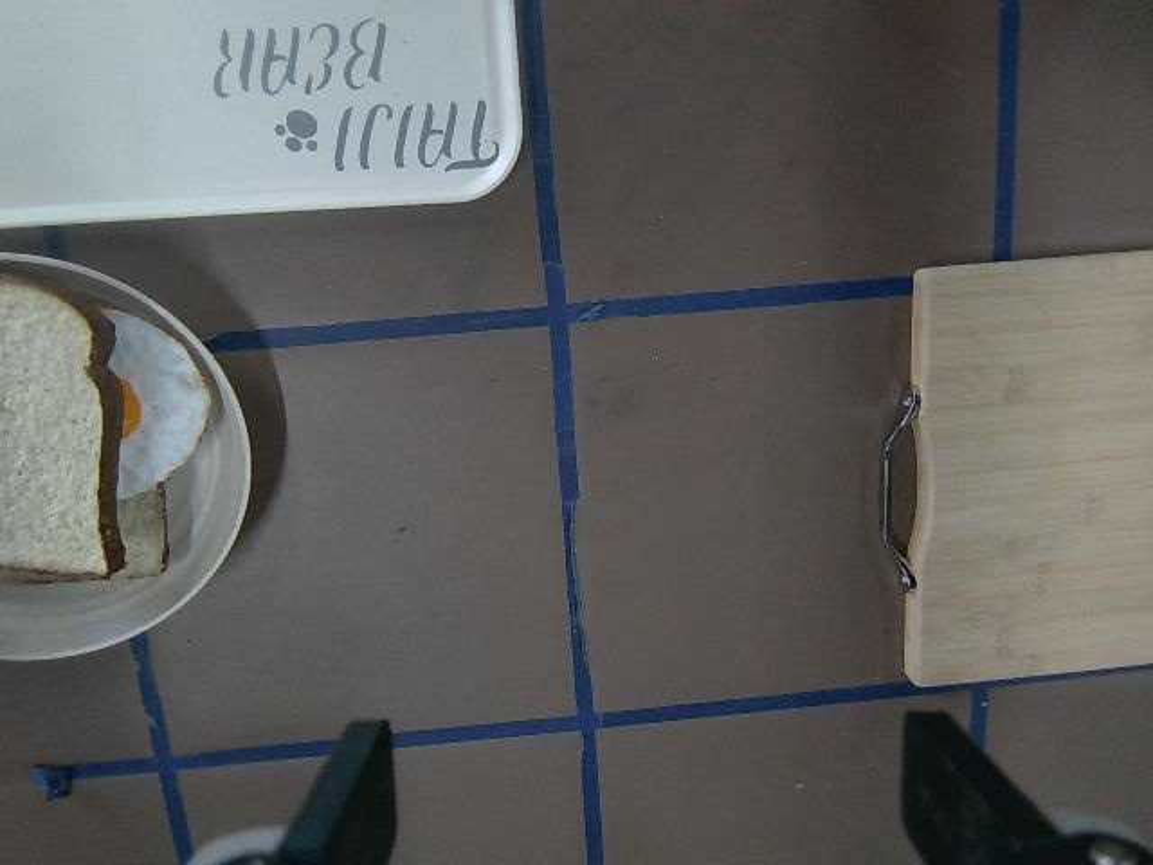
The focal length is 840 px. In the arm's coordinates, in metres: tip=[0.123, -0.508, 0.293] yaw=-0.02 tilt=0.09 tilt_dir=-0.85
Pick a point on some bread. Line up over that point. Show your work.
Bread: pixel (62, 400)
Going straight down, the gripper lands at: (571, 447)
Gap right in the image ≈ -0.236 m
Gap up in the image ≈ 0.039 m
Image right, in the arm's axes = (cos(yaw), sin(yaw)) = (cos(-0.02), sin(-0.02)) = (1.000, -0.020)
Image up, in the arm's axes = (-sin(yaw), cos(yaw)) = (0.020, 1.000)
Move = gap right × image right + gap up × image up = -0.236 × (1.000, -0.020) + 0.039 × (0.020, 1.000) = (-0.235, 0.044) m
Goal = tip + move = (0.123, -0.508) + (-0.235, 0.044) = (-0.112, -0.464) m
Length of the move = √((-0.235)² + 0.044²) = 0.239 m
Lined up to begin with (within 0.02 m)? 0.239 ≥ 0.02, so no
